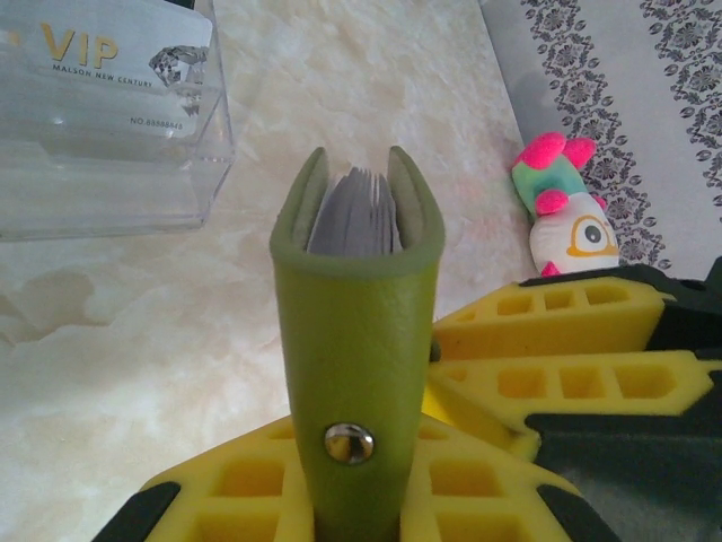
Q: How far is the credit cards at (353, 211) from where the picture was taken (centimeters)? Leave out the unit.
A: 7.4
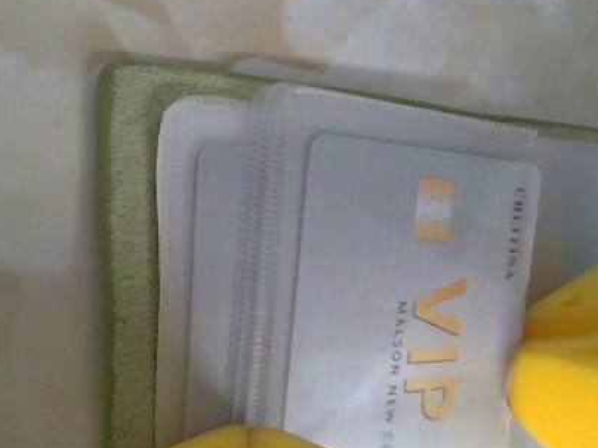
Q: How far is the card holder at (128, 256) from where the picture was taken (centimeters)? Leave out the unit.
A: 8.4
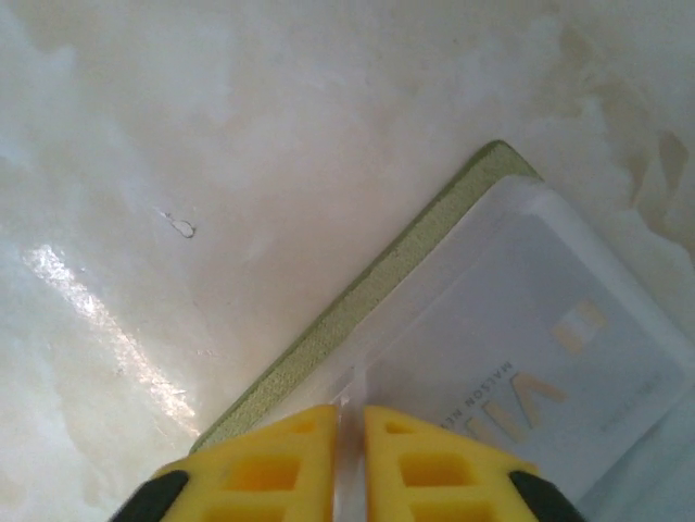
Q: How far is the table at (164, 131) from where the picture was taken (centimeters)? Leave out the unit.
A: 9.5
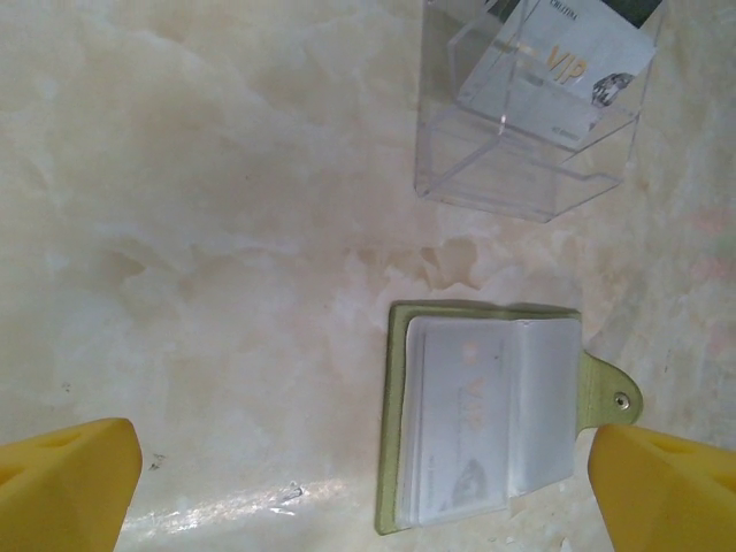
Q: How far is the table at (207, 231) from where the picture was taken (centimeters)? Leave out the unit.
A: 15.9
